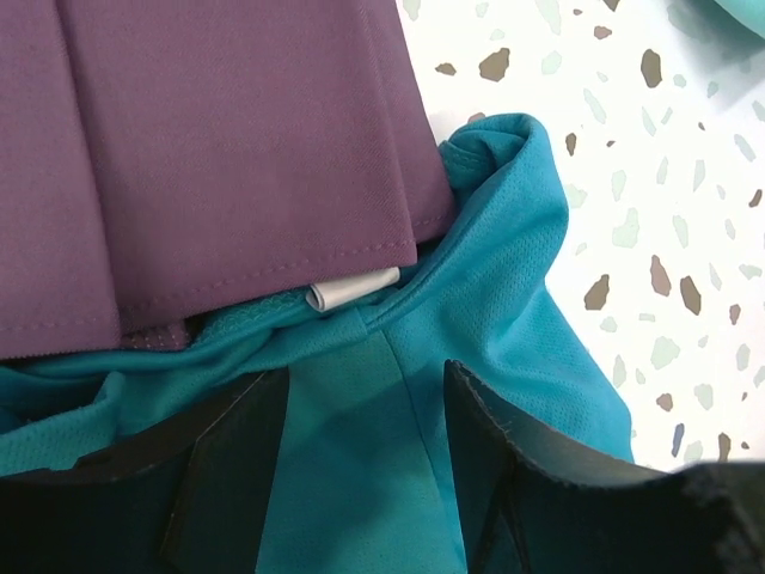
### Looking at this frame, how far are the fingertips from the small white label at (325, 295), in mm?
39 millimetres

